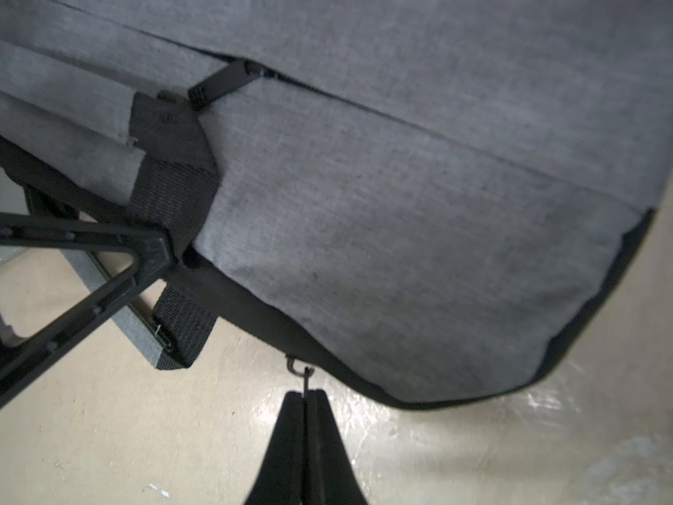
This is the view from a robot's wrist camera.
(1) Between the spot at pixel 104,211 and the spot at pixel 86,171, what's the distance? [centimeters]
Solution: 2.2 centimetres
(2) Guess how far the spot at pixel 86,171 is from the lens. [centimeters]
Solution: 12.2 centimetres
(3) depth of the spot at pixel 576,215
[centimeters]
Solution: 9.1 centimetres
(4) From where this photo was taken, how far away is the spot at pixel 497,192? [centimeters]
Solution: 9.2 centimetres
(5) Taking the spot at pixel 104,211 as the closer one, how much farther is the spot at pixel 258,407? [centimeters]
Solution: 2.3 centimetres
(6) Along the viewing direction, how far away is the spot at pixel 20,146? [centimeters]
Solution: 12.9 centimetres
